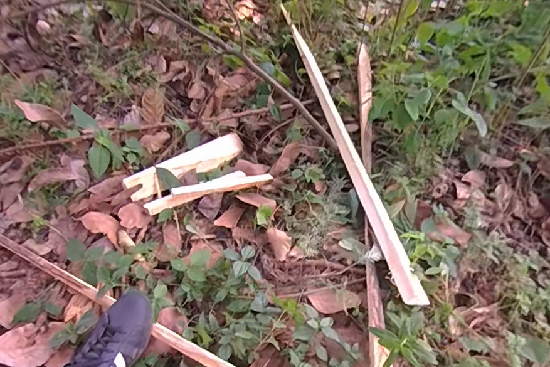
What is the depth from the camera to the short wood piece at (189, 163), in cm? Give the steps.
Opposite edges: (127, 188), (240, 139)
Physical span parallel to the image plane ≈ 31.4 cm
Span in pixels = √((240 - 127)² + (188 - 139)²) = 123 px
Focal length ≈ 370 px
Depth = focal length × physical span / span in pixels = 370 × 31.4 / 123 = 94.5 cm
